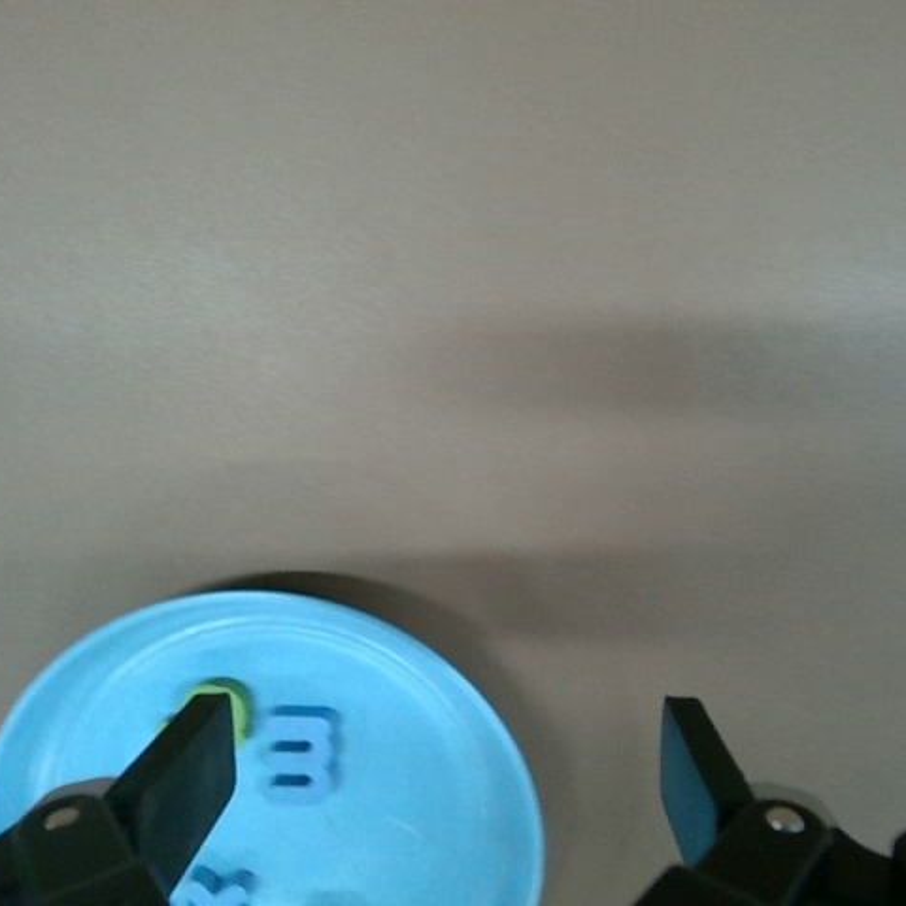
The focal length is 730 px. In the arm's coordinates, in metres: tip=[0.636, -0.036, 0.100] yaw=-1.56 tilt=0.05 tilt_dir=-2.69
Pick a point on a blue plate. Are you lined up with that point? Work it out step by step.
Blue plate: pixel (384, 791)
Where the gripper would land: (459, 591)
Error right in the picture ≈ -0.030 m
Error up in the picture ≈ -0.078 m
Picture right, in the arm's axes = (cos(yaw), sin(yaw)) = (cos(-1.56), sin(-1.56)) = (0.011, -1.000)
Picture up, in the arm's axes = (-sin(yaw), cos(yaw)) = (1.000, 0.011)
Move = error right × picture right + error up × picture up = -0.030 × (0.011, -1.000) + (-0.078) × (1.000, 0.011) = (-0.078, 0.029) m
Goal = tip + move = (0.636, -0.036) + (-0.078, 0.029) = (0.558, -0.007) m
Distance to move = √((-0.078)² + 0.029²) = 0.083 m
Lined up (within 0.02 m)? 0.083 ≥ 0.02, so no
